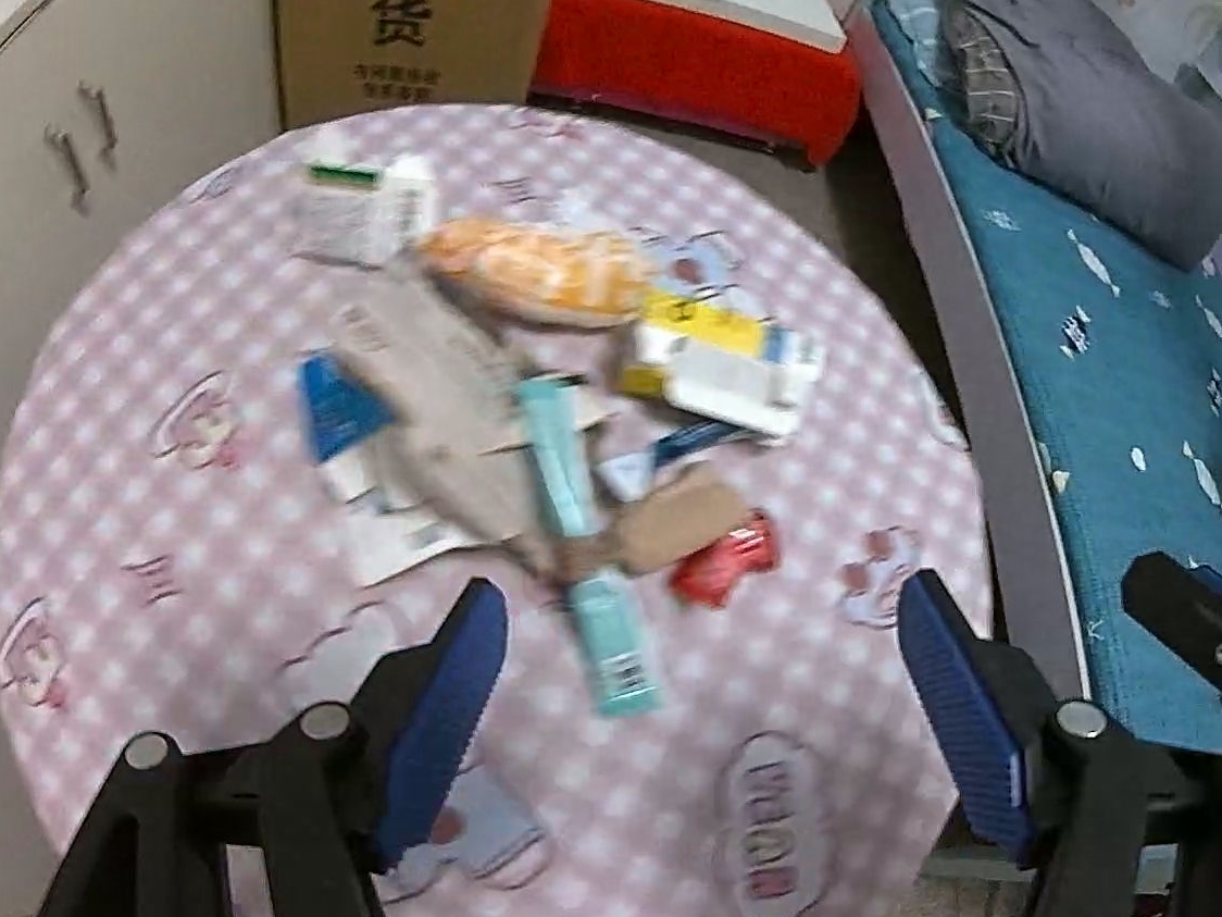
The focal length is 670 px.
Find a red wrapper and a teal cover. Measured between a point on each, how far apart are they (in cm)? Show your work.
Red wrapper: at (725, 561), depth ≈ 30.0 cm
Teal cover: at (1117, 382), depth ≈ 102.1 cm
Difference across the image ≈ 73.9 cm
Depth difference = 102.1 - 30.0 = 72.1 cm
Straight-line distance = sqrt(difference across the image^2 + depth difference^2) = sqrt(73.9^2 + 72.1^2) = 103.2 cm
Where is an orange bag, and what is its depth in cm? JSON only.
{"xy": [537, 267], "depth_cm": 31.8}
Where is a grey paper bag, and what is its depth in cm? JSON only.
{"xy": [449, 394], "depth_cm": 24.7}
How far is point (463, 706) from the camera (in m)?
0.093
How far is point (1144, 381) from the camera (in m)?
1.065
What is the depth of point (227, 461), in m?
0.257
